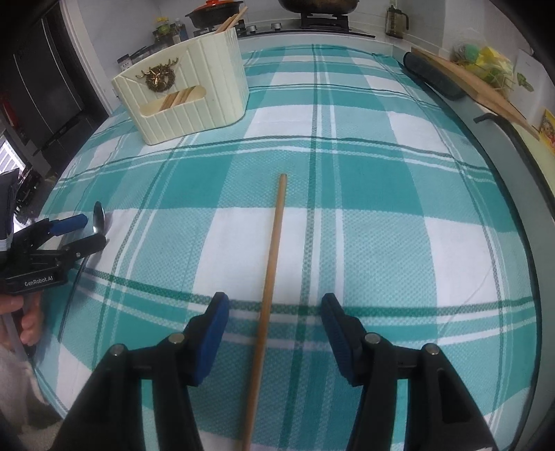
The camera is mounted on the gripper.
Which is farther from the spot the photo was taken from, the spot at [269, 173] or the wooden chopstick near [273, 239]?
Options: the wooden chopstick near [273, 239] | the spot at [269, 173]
the spot at [269, 173]
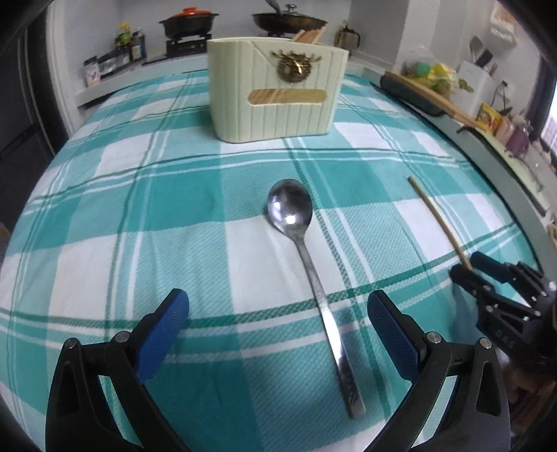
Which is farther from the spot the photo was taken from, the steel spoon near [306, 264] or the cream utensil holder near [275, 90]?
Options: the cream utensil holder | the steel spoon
the cream utensil holder
